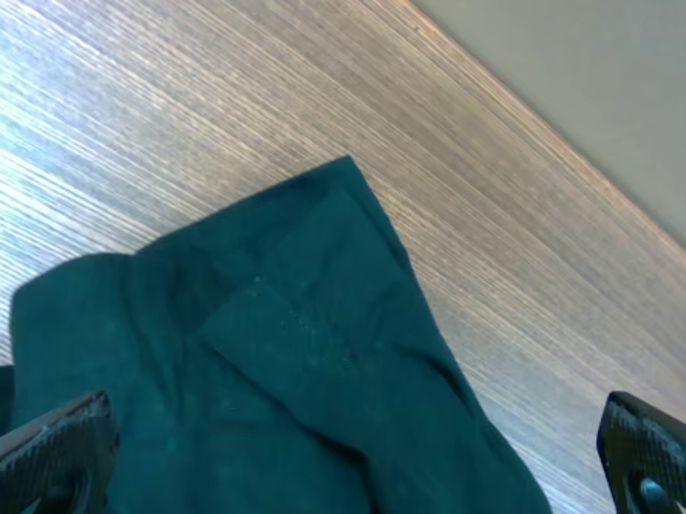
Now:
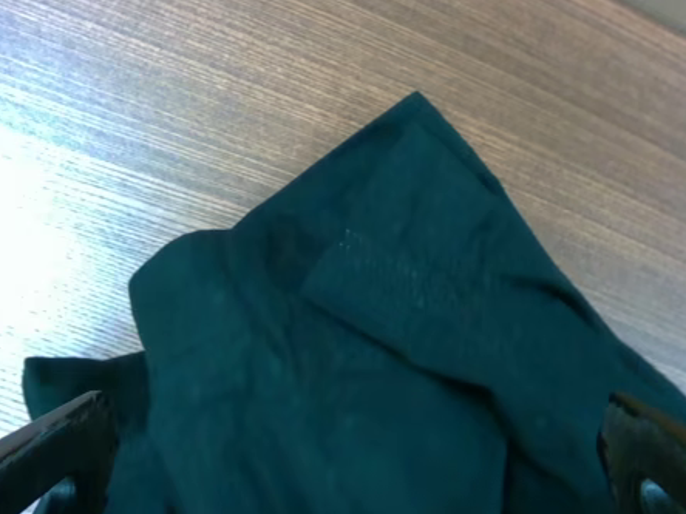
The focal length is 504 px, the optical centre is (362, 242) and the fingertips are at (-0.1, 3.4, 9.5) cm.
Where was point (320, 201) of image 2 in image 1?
[236, 241]
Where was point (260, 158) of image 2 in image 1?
[182, 185]
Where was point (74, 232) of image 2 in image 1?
out of view
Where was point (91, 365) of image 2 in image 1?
out of view
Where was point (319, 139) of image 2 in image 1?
[245, 179]
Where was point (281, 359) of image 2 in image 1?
[166, 399]
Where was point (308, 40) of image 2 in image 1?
[254, 81]
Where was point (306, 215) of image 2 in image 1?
[219, 252]
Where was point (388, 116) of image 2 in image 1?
[317, 172]
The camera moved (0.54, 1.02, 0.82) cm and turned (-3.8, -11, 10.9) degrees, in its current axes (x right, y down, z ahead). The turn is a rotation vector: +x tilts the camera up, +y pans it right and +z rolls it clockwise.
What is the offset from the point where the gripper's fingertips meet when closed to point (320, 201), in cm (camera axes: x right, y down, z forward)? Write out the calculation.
Match in image 1: (236, 241)
Lens distortion: small
With the camera's turn undone = (236, 241) rotated by (3.8, 11, -10.9) degrees = (334, 222)
Parallax in y = 222 − 201 = 21 px
Pixels from centre = 222 − 242 = -20 px
Depth = (focal length × move down − pixels from centre × move ahead) ÷ parallax = (504 × 1.02 − (-20) × 0.82) ÷ 21 = (514.08 − (-16.4)) ÷ 21 = 530.48 ÷ 21 = 25.3 cm
Right of the camera = (x − centre x) × depth ÷ focal length = (320 − 362) × 25.3 ÷ 504 = -2.1 cm
Down from the camera = (y − centre y) × depth ÷ focal length = (201 − 242) × 25.3 ÷ 504 = -2.1 cm
Offset = (right, down, depth) − fingertips = (-2.1, -2.1, 25.3) − (-0.1, 3.4, 9.5) = (-2.0, -5.5, 15.8) cm
Would the fingertips close on that exact spot? no
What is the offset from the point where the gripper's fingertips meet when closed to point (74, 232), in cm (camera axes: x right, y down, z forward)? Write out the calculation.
Match in image 1: out of view, so can't triangulate
Estimated depth ≈ 22.8 cm
Right of the camera = (x − centre x) × depth ÷ focal length = (74 − 362) × 22.8 ÷ 504 = -13.0 cm
Down from the camera = (y − centre y) × depth ÷ focal length = (232 − 242) × 22.8 ÷ 504 = -0.5 cm
Offset = (right, down, depth) − fingertips = (-13.0, -0.5, 22.8) − (-0.1, 3.4, 9.5) = (-12.9, -3.9, 13.3) cm
Would the fingertips close on that exact spot? no
